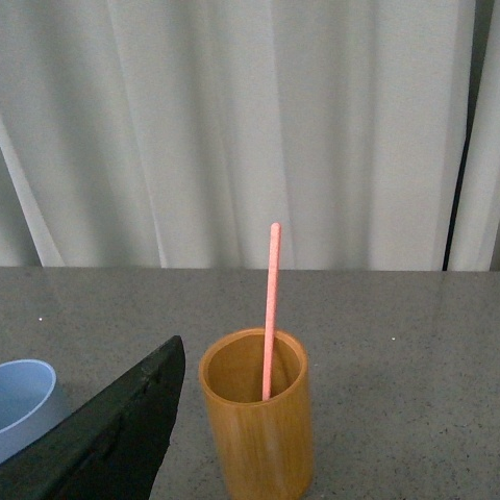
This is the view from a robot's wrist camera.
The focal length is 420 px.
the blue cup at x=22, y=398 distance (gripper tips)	373 mm
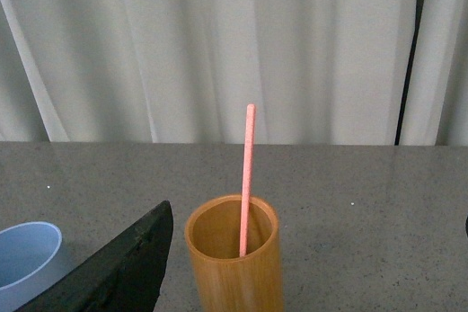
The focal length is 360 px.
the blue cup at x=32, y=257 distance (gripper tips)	375 mm
